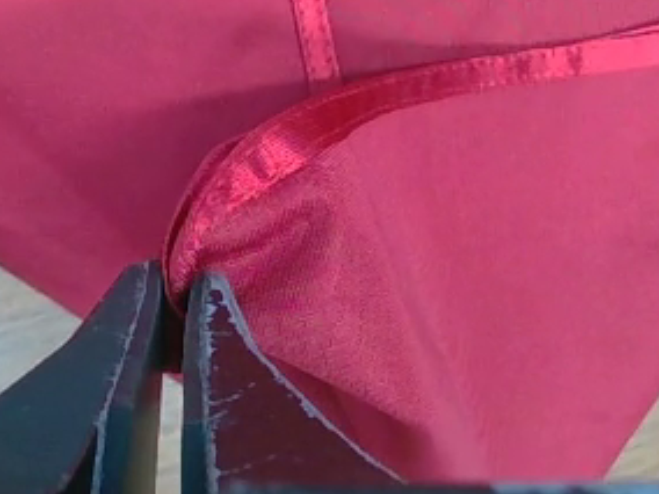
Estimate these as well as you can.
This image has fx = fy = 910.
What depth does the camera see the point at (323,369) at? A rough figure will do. The depth is 215mm.
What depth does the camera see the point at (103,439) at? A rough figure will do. The depth is 82mm.
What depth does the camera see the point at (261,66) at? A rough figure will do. The depth is 216mm.
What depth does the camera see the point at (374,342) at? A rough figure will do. The depth is 222mm.
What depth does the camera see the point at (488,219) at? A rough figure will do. The depth is 241mm.
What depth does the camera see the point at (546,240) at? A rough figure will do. The depth is 248mm.
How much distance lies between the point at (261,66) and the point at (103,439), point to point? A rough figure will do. It comes to 148mm.
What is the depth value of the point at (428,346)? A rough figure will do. The point at (428,346) sits about 235mm away.
